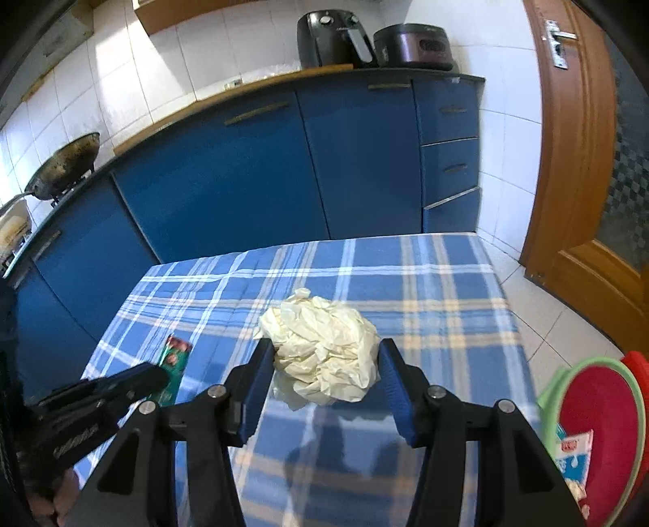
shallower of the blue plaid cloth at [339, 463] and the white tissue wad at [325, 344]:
the white tissue wad
